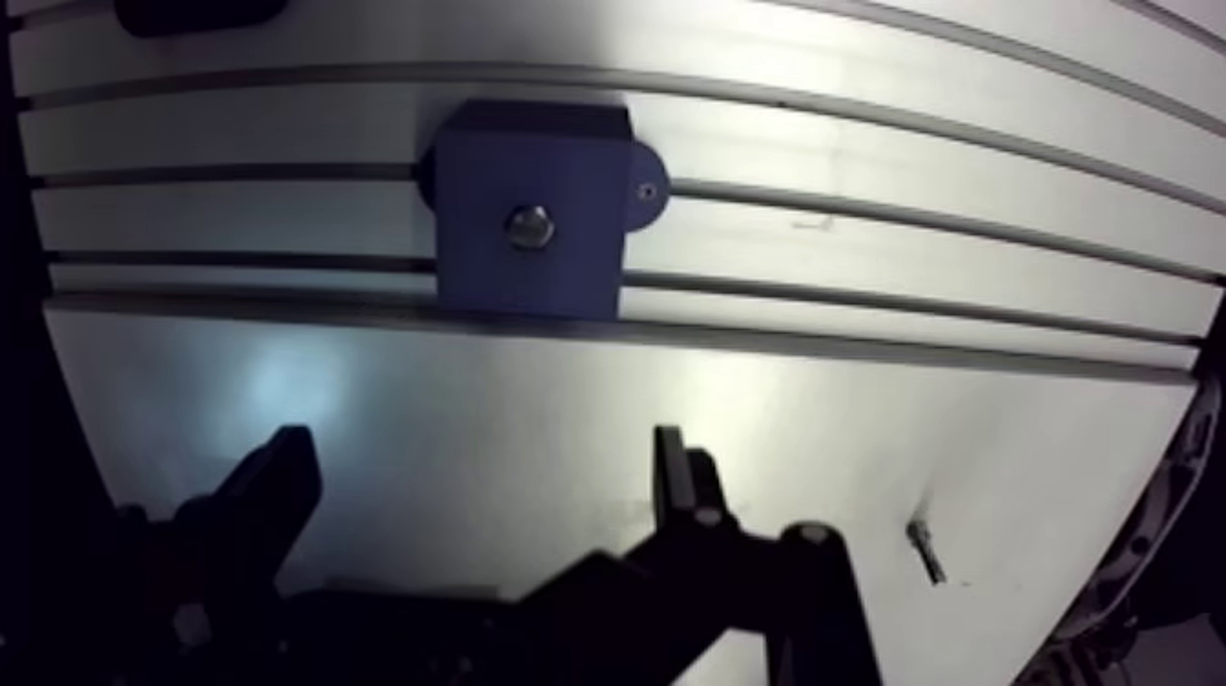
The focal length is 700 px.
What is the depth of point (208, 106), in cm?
29.6
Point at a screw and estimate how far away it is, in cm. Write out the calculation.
Position in the image: (529, 225)
Opposite edges: (506, 228), (553, 228)
Apparent span = 553 - 506 = 47 px
True span ≈ 1.8 cm
Depth = focal length × true span / apparent span = 700 × 1.8 / 47 = 26.8 cm
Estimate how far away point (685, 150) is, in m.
0.32
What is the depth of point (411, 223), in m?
0.33
